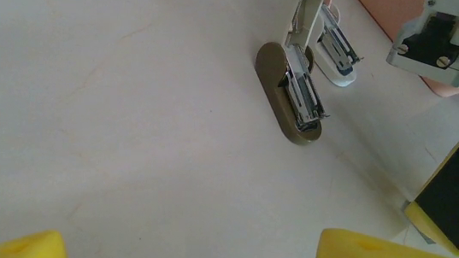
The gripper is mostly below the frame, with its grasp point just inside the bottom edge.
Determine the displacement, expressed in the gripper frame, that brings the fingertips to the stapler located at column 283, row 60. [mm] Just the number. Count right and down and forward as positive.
[56, -18, 130]
